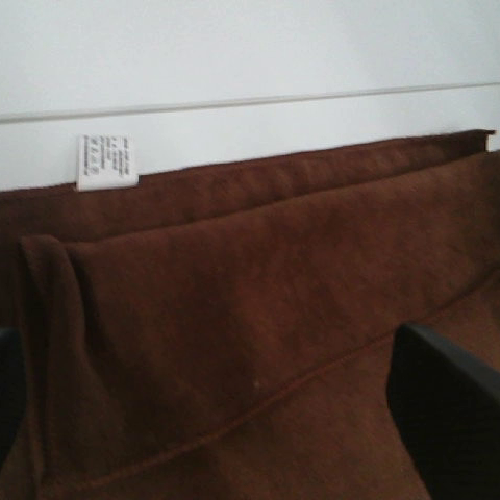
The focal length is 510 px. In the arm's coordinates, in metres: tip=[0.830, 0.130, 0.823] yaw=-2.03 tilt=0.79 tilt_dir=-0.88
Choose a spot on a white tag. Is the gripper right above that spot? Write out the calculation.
White tag: pixel (106, 161)
Spot straight below the gripper: (108, 381)
Error right in the picture ~ -0.006 m
Error up in the picture ~ 0.098 m
Picture right, in the arm's axes = (cos(yaw), sin(yaw)) = (cos(-2.03), sin(-2.03)) = (-0.443, -0.896)
Picture up, in the arm's axes = (-sin(yaw), cos(yaw)) = (0.896, -0.443)
Move = error right * picture right + error up * picture up = -0.006 * (-0.443, -0.896) + 0.098 * (0.896, -0.443) = (0.090, -0.038) m
Goal = tip + move = (0.830, 0.130) + (0.090, -0.038) = (0.920, 0.092) m
Length of the move = sqrt(0.090**2 + (-0.038)**2) = 0.098 m
Lined up (within 0.02 m)? 0.098 >= 0.02, so no
